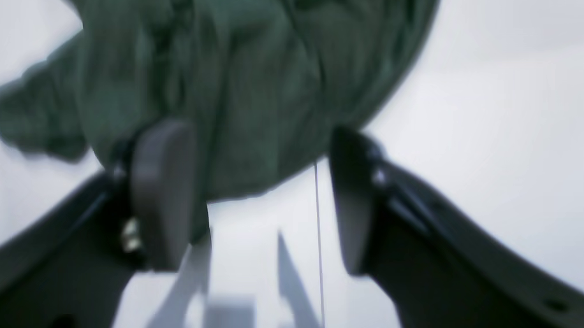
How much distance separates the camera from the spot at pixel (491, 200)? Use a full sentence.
The distance between the lens and the spot at pixel (491, 200) is 29.0 cm.
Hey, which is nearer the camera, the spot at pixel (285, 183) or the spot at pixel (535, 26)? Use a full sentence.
Comparing how far the spot at pixel (285, 183) and the spot at pixel (535, 26) are from the camera, the nearer is the spot at pixel (285, 183).
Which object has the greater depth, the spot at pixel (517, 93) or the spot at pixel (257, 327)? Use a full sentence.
Depth comparison of the spot at pixel (517, 93) and the spot at pixel (257, 327): the farther is the spot at pixel (517, 93).
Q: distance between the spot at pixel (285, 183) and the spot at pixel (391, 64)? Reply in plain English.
Straight-line distance, the spot at pixel (285, 183) to the spot at pixel (391, 64): 12.5 cm.
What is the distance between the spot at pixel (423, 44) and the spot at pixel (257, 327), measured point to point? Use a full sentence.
Measured in 3D, the distance from the spot at pixel (423, 44) to the spot at pixel (257, 327) is 25.5 cm.
